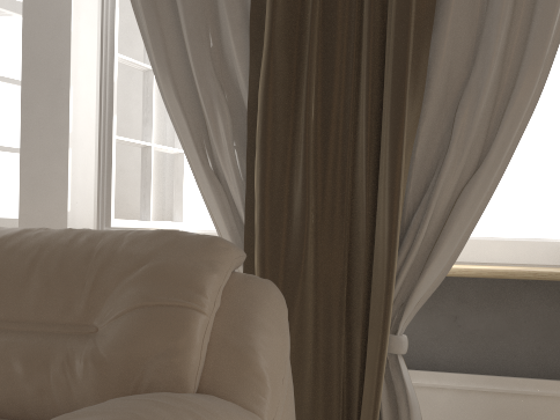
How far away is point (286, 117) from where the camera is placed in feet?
9.54

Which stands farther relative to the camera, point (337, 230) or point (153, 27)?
point (153, 27)

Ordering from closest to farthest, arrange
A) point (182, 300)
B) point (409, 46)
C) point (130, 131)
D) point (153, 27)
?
1. point (182, 300)
2. point (409, 46)
3. point (153, 27)
4. point (130, 131)

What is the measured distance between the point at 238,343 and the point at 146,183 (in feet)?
4.78

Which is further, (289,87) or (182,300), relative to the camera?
(289,87)

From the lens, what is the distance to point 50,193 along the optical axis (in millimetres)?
3637

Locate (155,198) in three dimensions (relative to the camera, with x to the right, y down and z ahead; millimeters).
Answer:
(-482, -45, 3957)

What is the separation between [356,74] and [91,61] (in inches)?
49.5

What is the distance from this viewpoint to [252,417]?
2206 mm

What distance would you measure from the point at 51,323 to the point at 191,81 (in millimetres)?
1066

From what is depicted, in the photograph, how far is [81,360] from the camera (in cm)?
223

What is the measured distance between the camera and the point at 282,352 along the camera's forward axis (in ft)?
7.94

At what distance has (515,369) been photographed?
3.51 meters

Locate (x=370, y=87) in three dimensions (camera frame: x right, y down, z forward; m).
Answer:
(0.25, -0.34, 2.87)

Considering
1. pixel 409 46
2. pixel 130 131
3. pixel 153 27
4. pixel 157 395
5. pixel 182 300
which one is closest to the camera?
pixel 157 395

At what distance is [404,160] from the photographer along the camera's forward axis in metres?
2.80

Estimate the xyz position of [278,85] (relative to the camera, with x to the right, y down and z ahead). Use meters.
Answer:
(-0.01, -0.35, 2.89)

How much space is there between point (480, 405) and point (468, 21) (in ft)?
4.24

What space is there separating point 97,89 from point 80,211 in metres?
0.55

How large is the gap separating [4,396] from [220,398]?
0.50 metres

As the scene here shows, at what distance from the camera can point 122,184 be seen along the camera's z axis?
3.96m

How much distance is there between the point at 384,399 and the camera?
114 inches
